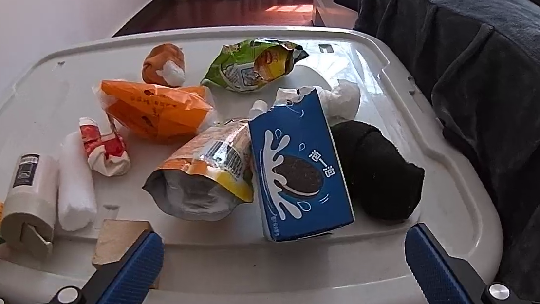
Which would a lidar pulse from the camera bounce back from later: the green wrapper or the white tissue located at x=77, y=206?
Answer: the green wrapper
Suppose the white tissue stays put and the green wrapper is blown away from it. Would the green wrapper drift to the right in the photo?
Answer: yes
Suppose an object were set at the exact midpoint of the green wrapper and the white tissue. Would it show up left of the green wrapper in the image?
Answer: yes
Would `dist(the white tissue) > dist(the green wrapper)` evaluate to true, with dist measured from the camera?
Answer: no
